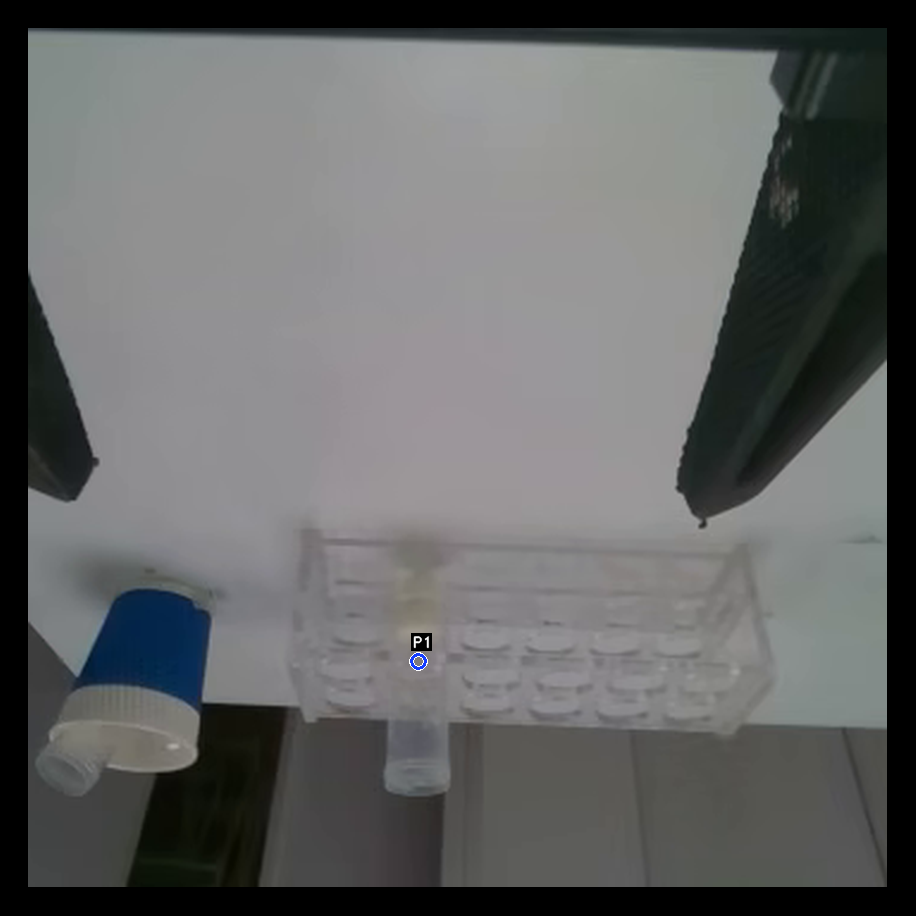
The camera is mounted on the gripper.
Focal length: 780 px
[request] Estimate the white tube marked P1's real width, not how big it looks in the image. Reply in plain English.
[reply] Approximately 3 centimetres.
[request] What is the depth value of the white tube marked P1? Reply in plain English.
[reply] Its depth is about 39 centimetres.
